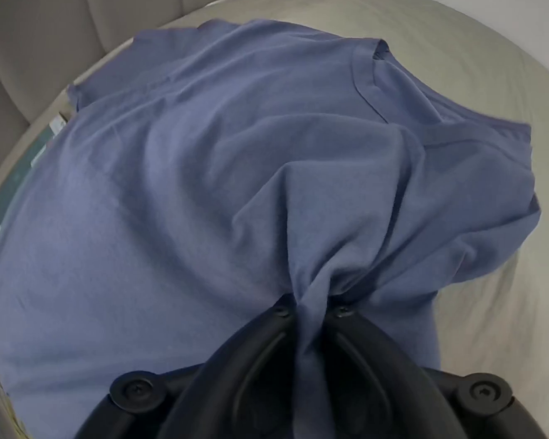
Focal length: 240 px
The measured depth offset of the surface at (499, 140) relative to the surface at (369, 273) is 2.4cm.
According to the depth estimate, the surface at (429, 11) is 31.5cm from the camera.
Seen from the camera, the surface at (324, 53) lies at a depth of 18.0cm.
